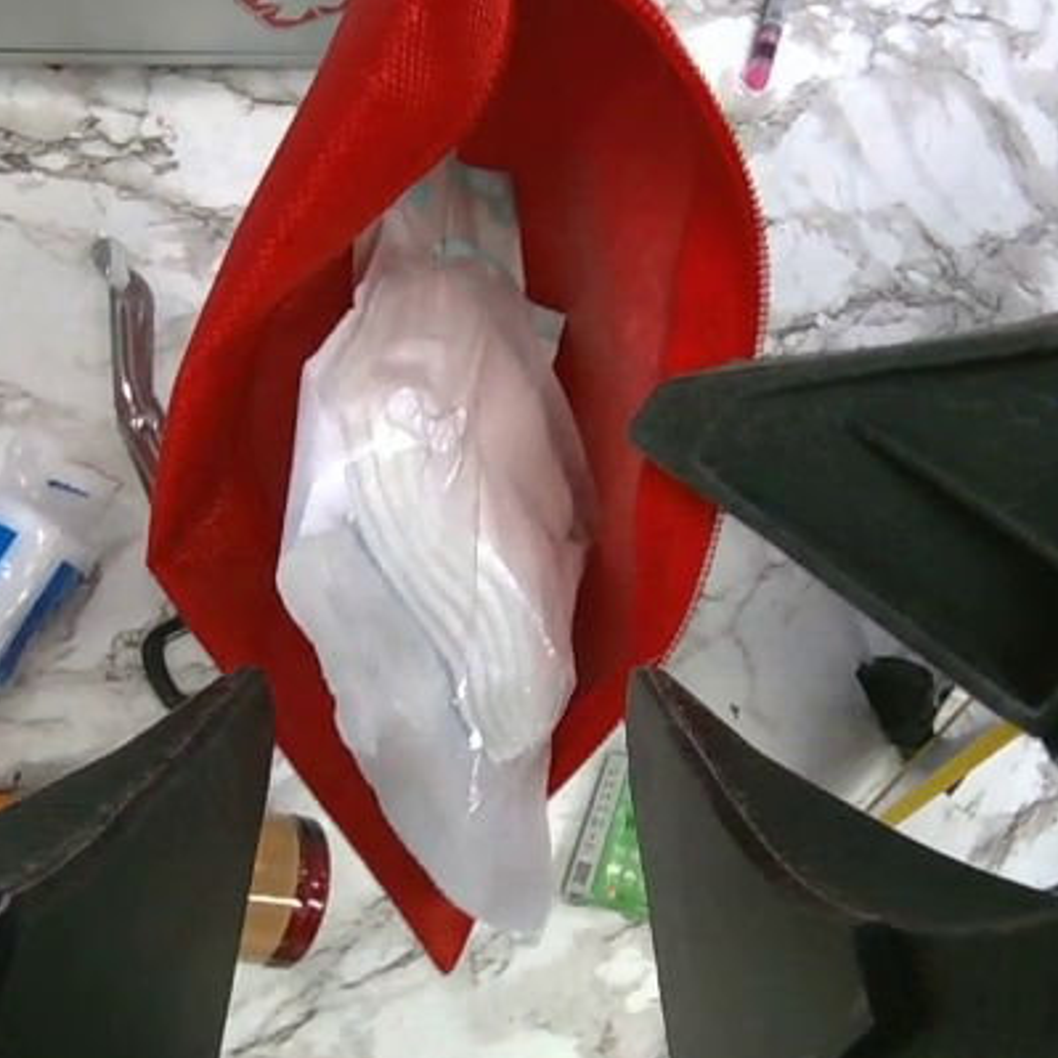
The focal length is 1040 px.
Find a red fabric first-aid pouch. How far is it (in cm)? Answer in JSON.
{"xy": [497, 43], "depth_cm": 13.1}
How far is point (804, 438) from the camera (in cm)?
17.1
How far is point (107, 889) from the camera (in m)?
0.086
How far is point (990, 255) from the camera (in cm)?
56.2
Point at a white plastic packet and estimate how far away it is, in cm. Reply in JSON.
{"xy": [438, 526], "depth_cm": 15.9}
